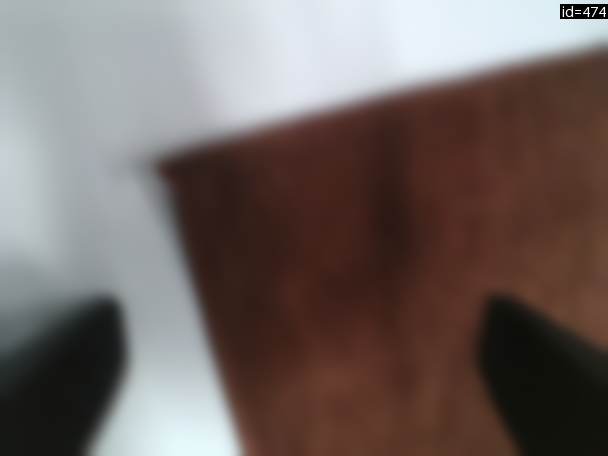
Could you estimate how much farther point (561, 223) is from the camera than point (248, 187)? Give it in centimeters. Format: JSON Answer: {"result_cm": 4.8}
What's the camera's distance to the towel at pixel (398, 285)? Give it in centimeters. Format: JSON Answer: {"result_cm": 15.9}
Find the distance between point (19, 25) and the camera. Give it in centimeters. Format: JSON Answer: {"result_cm": 11.4}
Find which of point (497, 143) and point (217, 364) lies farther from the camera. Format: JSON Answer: {"result": "point (497, 143)"}
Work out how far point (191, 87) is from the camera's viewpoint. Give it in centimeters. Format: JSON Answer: {"result_cm": 13.0}
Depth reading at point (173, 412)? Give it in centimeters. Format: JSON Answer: {"result_cm": 13.6}
